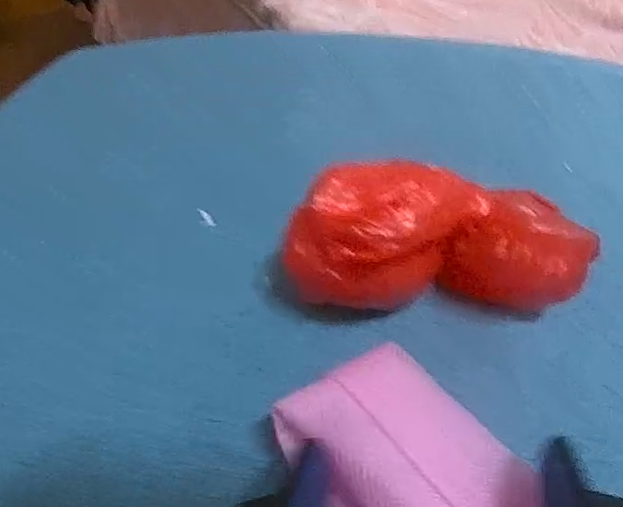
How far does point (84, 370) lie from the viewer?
164mm

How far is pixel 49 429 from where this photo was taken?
0.486 feet

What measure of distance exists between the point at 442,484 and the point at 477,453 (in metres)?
0.013

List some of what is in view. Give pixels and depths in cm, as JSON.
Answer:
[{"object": "blue cloth tabletop", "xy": [71, 277], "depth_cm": 19.6}, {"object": "folded pink fabric mask", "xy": [424, 506], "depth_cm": 10.6}]

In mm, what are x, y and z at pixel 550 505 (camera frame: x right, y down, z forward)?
(45, 49, 93)

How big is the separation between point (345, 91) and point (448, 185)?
153 mm

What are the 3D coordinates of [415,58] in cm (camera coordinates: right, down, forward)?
(5.9, -12.1, 32.6)

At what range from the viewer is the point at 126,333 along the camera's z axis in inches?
6.86

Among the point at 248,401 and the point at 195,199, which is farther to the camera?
the point at 195,199

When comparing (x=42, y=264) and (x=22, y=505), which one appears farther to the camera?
(x=42, y=264)

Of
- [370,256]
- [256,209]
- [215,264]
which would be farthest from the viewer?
[256,209]

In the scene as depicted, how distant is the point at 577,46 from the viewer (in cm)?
49.7

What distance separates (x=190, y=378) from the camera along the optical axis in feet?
0.524

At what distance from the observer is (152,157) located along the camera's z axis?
254 mm

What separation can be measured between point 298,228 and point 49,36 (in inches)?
96.78

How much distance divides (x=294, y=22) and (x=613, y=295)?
36.7cm

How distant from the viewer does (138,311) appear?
0.181 metres

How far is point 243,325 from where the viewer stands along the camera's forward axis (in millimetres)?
173
